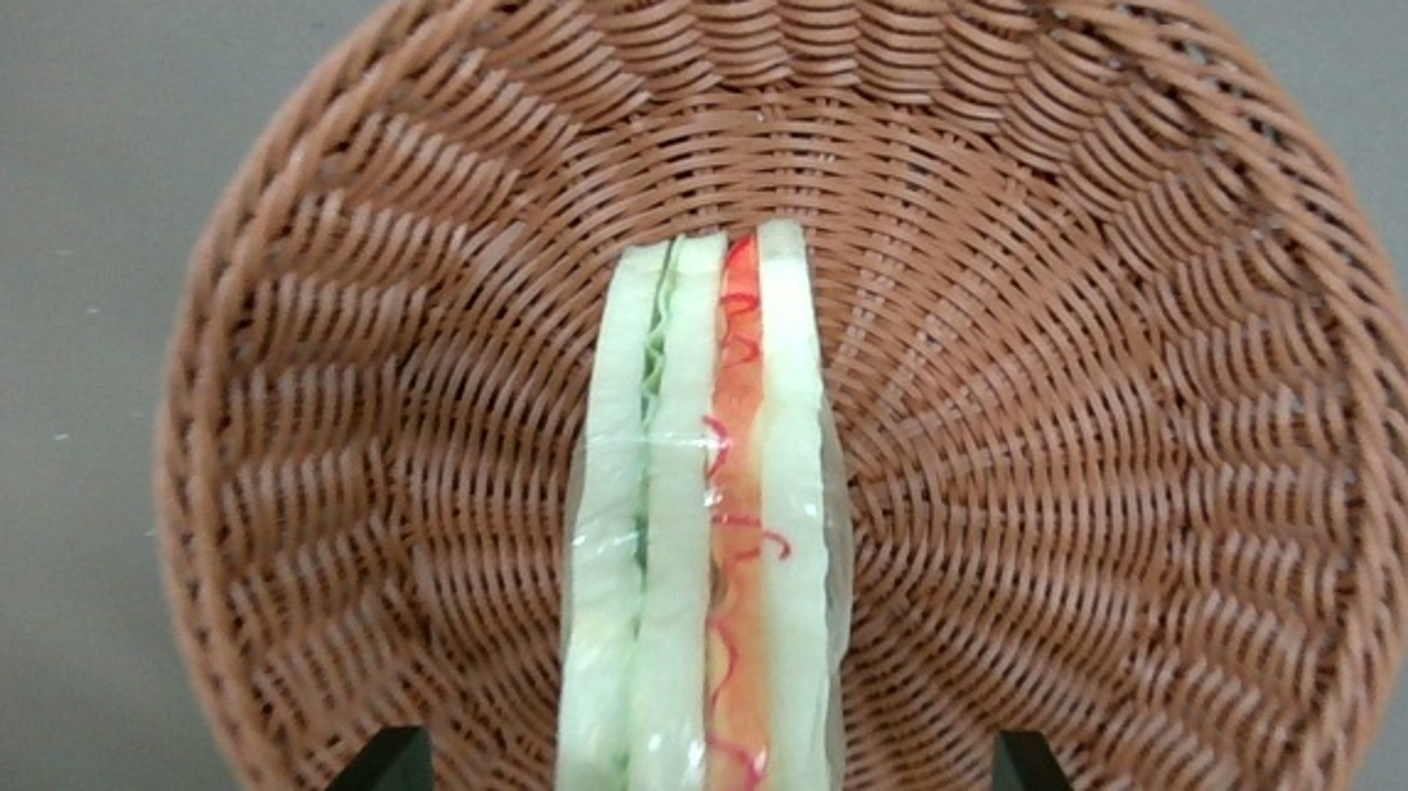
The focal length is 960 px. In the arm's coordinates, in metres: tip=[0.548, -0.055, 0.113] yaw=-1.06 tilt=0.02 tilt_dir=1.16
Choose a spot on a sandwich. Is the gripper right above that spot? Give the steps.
Sandwich: at (699, 578)
Where the gripper would land: (720, 745)
Offset right in the picture ≈ -0.004 m
Offset up in the picture ≈ 0.025 m
Picture right, in the arm's axes = (cos(yaw), sin(yaw)) = (cos(-1.06), sin(-1.06)) = (0.489, -0.872)
Picture up, in the arm's axes = (-sin(yaw), cos(yaw)) = (0.872, 0.489)
Move = offset right · picture right + offset up · picture up = -0.004 · (0.489, -0.872) + 0.025 · (0.872, 0.489) = (0.020, 0.016) m
Target = tip + move = (0.548, -0.055) + (0.020, 0.016) = (0.568, -0.039) m
Length of the move = √(0.020² + 0.016²) = 0.026 m
Lined up (within 0.02 m)? 0.026 ≥ 0.02, so no
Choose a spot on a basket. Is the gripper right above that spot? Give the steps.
Basket: at (1104, 330)
Where the gripper would land: (720, 745)
Offset right in the picture ≈ 0.095 m
Offset up in the picture ≈ 0.067 m
Picture right, in the arm's axes = (cos(yaw), sin(yaw)) = (cos(-1.06), sin(-1.06)) = (0.489, -0.872)
Picture up, in the arm's axes = (-sin(yaw), cos(yaw)) = (0.872, 0.489)
Move = offset right · picture right + offset up · picture up = 0.095 · (0.489, -0.872) + 0.067 · (0.872, 0.489) = (0.105, -0.050) m
Target = tip + move = (0.548, -0.055) + (0.105, -0.050) = (0.653, -0.105) m
Length of the move = √(0.105² + (-0.050)²) = 0.116 m
Lined up (within 0.02 m)? 0.116 ≥ 0.02, so no
